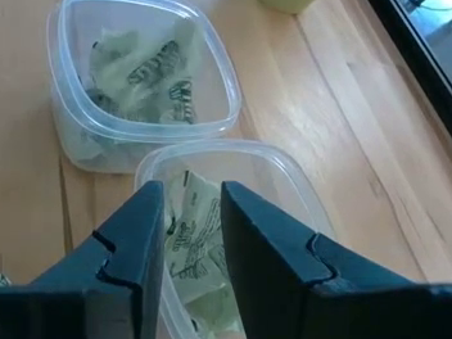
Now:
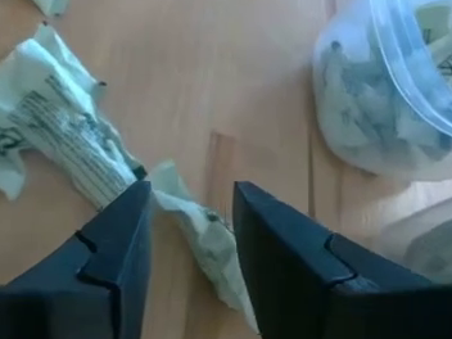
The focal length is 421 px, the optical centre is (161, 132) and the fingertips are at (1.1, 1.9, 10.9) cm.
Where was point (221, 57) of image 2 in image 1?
out of view
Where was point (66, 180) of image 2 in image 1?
out of view
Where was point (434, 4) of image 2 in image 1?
[126, 30]
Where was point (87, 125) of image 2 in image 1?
out of view
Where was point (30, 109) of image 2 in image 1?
out of view
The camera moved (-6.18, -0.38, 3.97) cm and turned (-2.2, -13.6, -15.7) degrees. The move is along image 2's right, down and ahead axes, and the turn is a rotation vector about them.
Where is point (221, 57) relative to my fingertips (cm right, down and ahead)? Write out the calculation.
Same point in image 1: out of view, so can't triangulate
Depth ~ 17.4 cm
Right of the camera = (x - centre x) * depth / focal length = (221 - 161) * 17.4 / 421 = 2.5 cm
Down from the camera = (y - centre y) * depth / focal length = (57 - 132) * 17.4 / 421 = -3.1 cm
Offset = (right, down, depth) - fingertips = (2.5, -3.1, 17.4) - (1.1, 1.9, 10.9) = (1.4, -5.0, 6.5) cm
Between the fingers? no
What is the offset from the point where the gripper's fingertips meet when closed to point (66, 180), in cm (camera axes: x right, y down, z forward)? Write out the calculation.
Same point in image 1: out of view, so can't triangulate
Depth ~ 13.0 cm
Right of the camera = (x - centre x) * depth / focal length = (66 - 161) * 13.0 / 421 = -2.9 cm
Down from the camera = (y - centre y) * depth / focal length = (180 - 132) * 13.0 / 421 = 1.5 cm
Offset = (right, down, depth) - fingertips = (-2.9, 1.5, 13.0) - (1.1, 1.9, 10.9) = (-4.0, -0.4, 2.1) cm
Between the fingers? no
